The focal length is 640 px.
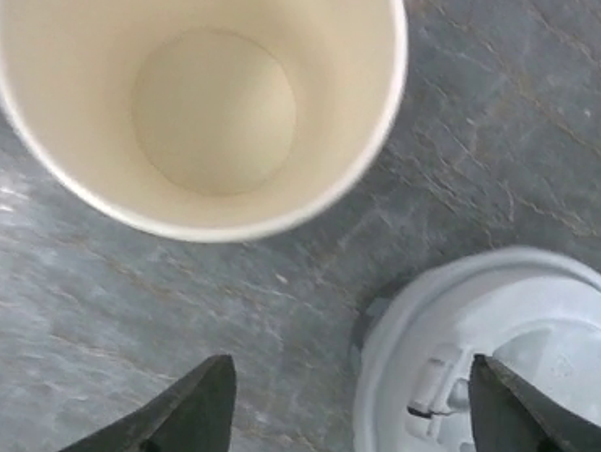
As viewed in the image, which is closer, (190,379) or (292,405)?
(190,379)

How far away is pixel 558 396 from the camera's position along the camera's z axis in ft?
0.53

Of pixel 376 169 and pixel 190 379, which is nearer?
pixel 190 379

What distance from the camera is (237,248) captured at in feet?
0.83

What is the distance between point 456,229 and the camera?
0.26 meters

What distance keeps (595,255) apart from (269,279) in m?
0.14

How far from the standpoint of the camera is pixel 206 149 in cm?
24.4

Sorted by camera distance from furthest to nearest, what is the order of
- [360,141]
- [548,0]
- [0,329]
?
[548,0]
[0,329]
[360,141]

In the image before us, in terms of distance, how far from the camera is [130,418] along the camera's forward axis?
106mm

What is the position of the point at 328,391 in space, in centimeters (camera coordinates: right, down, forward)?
(1.1, 6.8, 25.7)

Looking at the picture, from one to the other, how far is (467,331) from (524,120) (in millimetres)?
142

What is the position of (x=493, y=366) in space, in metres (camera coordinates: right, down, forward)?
(0.041, 0.030, 0.130)

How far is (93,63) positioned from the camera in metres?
0.20

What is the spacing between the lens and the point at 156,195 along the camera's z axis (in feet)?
0.56

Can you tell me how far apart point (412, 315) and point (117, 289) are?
0.13 meters

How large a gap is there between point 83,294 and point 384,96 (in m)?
0.15

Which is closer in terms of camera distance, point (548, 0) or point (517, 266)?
point (517, 266)

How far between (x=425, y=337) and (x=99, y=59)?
12.8cm

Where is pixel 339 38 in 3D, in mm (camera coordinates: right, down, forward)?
(11, -51, 178)

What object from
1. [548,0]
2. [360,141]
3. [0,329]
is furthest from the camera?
[548,0]

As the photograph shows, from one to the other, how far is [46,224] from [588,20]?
0.773ft

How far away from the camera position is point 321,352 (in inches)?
10.09

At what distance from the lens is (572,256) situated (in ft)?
0.88
